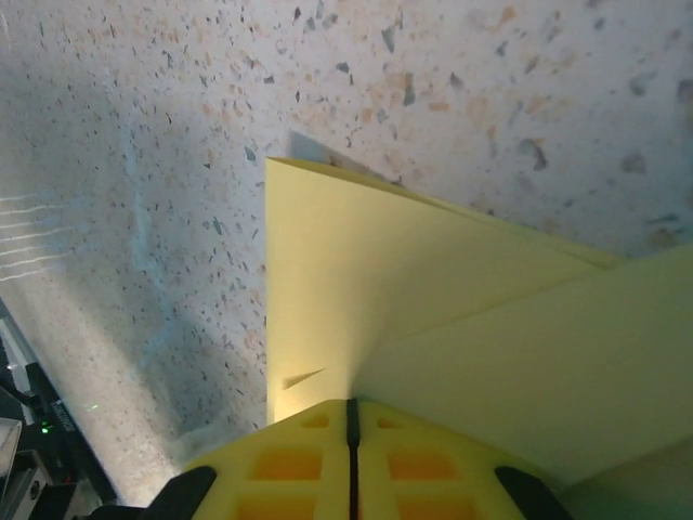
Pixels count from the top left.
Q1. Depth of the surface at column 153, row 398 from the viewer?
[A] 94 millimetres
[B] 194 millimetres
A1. B

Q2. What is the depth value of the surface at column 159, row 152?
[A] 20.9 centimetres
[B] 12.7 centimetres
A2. B

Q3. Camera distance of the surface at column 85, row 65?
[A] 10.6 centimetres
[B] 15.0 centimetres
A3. B

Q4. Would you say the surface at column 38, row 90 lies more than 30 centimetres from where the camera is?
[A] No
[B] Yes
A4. A

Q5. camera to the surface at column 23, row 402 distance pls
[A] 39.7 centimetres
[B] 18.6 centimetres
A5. A

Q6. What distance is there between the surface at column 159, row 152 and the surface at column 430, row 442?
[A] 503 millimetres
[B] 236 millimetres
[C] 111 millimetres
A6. C

